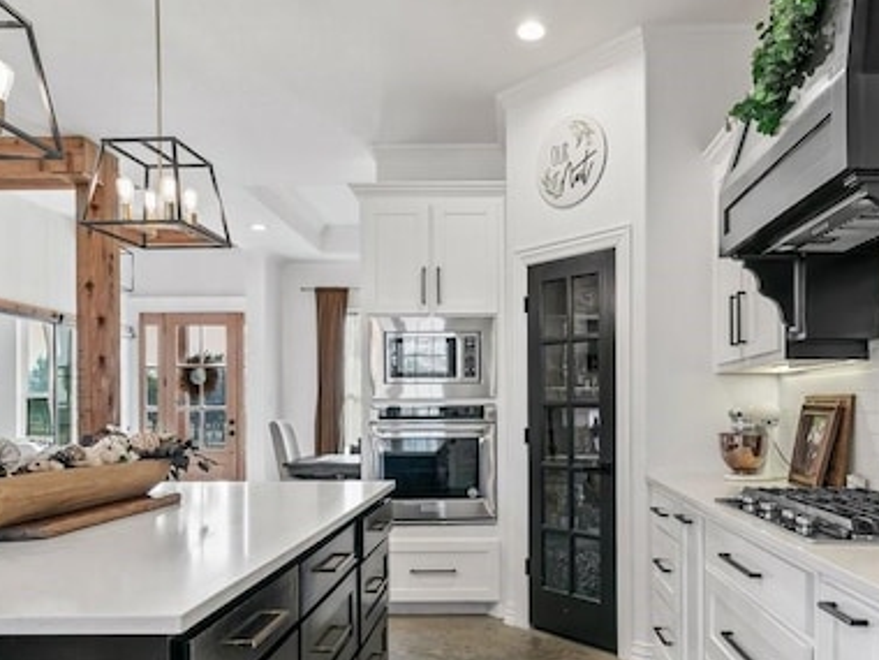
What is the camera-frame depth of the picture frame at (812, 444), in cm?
281.6
